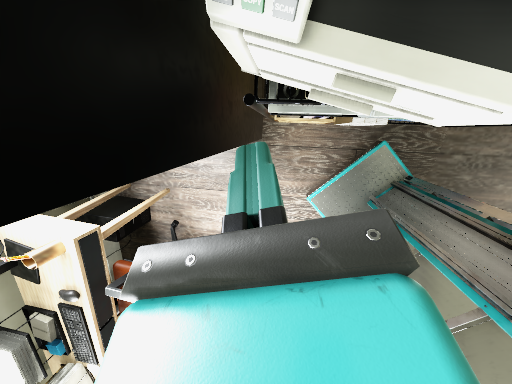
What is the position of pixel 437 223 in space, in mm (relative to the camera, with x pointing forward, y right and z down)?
(746, 713, 124)

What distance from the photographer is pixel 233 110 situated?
58.1 centimetres

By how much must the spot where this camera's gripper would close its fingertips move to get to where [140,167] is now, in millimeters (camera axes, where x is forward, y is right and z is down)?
(96, -139, -11)

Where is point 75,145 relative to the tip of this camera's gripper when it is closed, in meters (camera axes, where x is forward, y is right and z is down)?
(0.024, -0.148, -0.020)

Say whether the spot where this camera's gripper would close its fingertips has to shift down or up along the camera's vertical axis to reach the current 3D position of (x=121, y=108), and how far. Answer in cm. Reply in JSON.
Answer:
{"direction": "up", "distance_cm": 6.7}

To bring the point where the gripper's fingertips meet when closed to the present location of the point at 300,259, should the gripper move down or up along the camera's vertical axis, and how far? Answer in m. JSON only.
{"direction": "down", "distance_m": 0.039}

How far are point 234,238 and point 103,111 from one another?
193 mm

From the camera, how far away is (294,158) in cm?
131.5

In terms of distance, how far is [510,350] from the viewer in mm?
486

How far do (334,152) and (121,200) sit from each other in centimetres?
167.4

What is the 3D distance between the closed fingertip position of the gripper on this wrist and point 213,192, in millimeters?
1403

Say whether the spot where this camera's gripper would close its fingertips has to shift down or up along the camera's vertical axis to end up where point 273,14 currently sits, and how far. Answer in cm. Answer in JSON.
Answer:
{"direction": "up", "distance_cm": 16.2}

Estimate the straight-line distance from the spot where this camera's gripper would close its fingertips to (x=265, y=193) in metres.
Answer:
0.047

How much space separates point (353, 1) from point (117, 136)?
0.284m

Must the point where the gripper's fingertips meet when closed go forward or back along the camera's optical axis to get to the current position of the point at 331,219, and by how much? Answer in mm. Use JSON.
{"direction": "back", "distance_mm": 66}

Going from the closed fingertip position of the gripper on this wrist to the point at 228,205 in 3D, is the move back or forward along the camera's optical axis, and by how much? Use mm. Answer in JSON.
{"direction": "back", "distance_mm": 42}

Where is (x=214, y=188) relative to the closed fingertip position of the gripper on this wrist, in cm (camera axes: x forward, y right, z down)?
(135.0, -32.5, -0.9)

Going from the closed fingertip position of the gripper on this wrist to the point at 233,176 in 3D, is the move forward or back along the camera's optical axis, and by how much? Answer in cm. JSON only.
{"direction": "back", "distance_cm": 3.0}

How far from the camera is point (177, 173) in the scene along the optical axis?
1.491 metres

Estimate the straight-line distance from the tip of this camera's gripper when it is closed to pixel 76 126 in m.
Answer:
0.153
